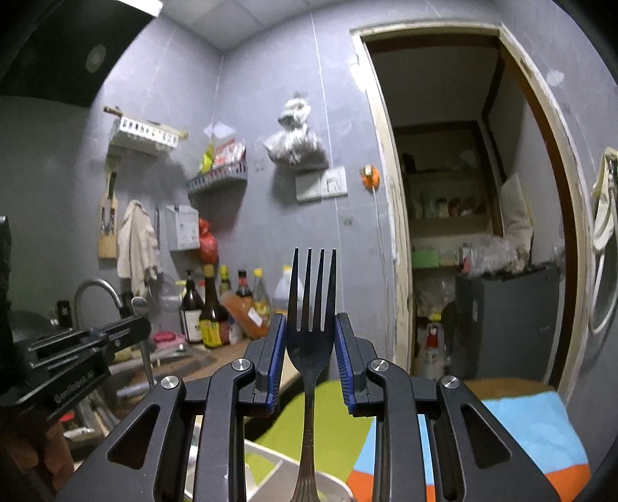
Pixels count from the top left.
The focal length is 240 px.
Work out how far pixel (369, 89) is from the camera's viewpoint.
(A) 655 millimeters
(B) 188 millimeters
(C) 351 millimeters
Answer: (A)
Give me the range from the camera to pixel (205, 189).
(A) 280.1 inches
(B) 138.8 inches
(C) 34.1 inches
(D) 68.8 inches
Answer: (C)
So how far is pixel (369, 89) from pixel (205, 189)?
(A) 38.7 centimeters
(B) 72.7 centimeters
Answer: (B)
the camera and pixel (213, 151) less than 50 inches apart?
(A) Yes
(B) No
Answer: (A)
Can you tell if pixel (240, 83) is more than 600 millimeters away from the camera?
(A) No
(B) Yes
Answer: (B)
